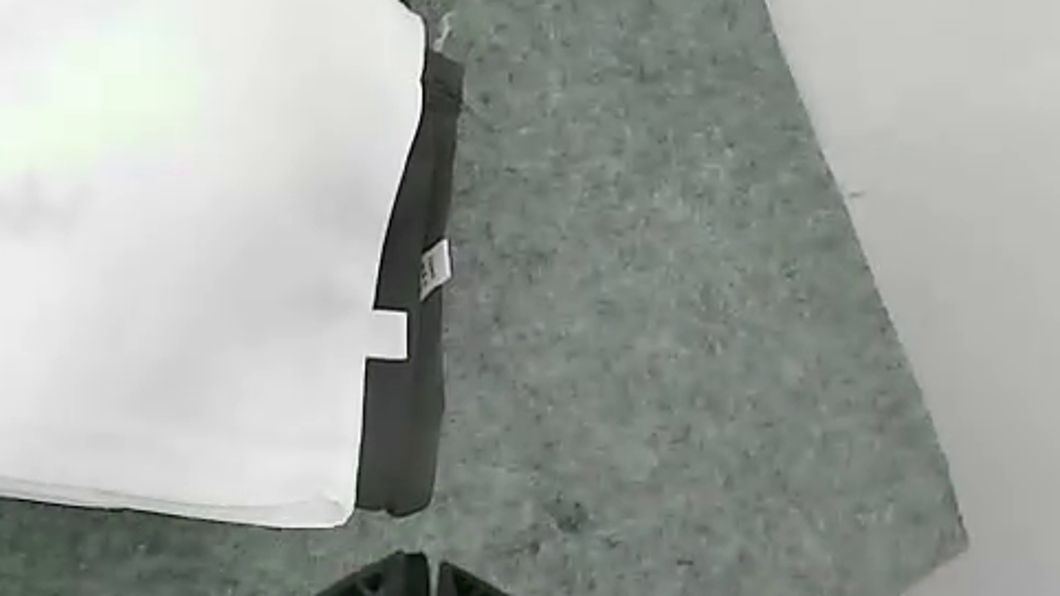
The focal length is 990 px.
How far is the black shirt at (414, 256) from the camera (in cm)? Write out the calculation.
Real size ≈ 14.2 cm
Edges: (394, 515), (431, 51)
Size in pixels = √((431 − 394)² + (515 − 51)²) = 465 px
Depth = focal length × real size / size in pixels = 990 × 14.2 / 465 = 30.2 cm
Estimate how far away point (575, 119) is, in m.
0.400
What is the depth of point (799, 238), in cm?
44.7
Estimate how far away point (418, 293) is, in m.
0.290
